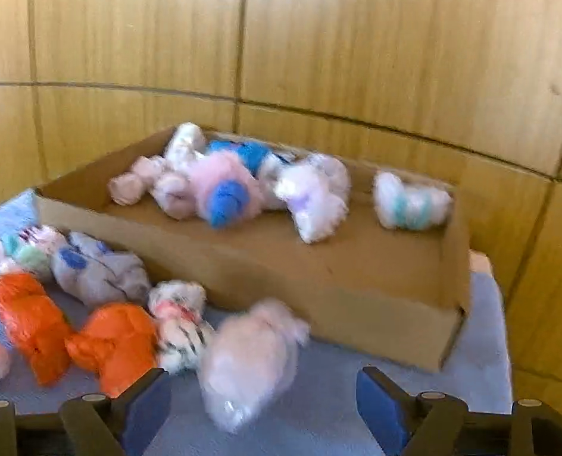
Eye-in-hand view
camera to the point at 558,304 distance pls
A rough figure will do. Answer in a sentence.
The point at 558,304 sits 39 cm from the camera.

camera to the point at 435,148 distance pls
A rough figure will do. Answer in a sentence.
The point at 435,148 sits 38 cm from the camera.

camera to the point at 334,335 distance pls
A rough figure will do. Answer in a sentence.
The point at 334,335 sits 22 cm from the camera.

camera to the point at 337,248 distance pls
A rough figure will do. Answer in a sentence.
The point at 337,248 sits 32 cm from the camera.

